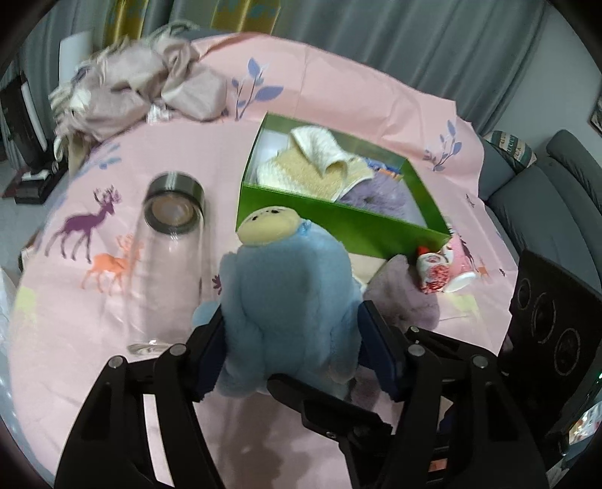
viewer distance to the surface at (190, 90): 336 millimeters.
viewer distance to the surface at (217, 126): 378 millimeters.
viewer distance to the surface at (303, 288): 99 millimeters.
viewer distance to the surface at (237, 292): 98 millimeters.
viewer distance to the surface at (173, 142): 311 millimeters.
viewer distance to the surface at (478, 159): 619 millimeters.
